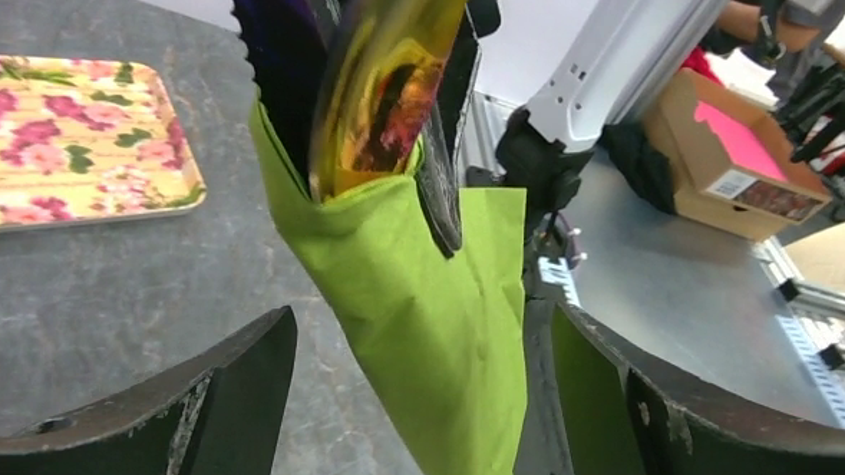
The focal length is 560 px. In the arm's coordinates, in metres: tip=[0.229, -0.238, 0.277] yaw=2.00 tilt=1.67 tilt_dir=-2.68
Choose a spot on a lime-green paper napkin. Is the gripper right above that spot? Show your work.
Lime-green paper napkin: pixel (431, 323)
Spot straight below the gripper: (422, 316)
Error right in the picture ≈ -0.005 m
Error up in the picture ≈ -0.019 m
Picture right, in the arm's axes = (cos(yaw), sin(yaw)) = (cos(2.00), sin(2.00)) = (-0.416, 0.909)
Picture up, in the arm's axes = (-sin(yaw), cos(yaw)) = (-0.909, -0.416)
Move = error right × picture right + error up × picture up = -0.005 × (-0.416, 0.909) + (-0.019) × (-0.909, -0.416) = (0.019, 0.003) m
New position = tip + move = (0.229, -0.238) + (0.019, 0.003) = (0.248, -0.235) m
Length of the move = √(0.019² + 0.003²) = 0.019 m
Lined up (within 0.02 m)? 0.019 < 0.02, so yes
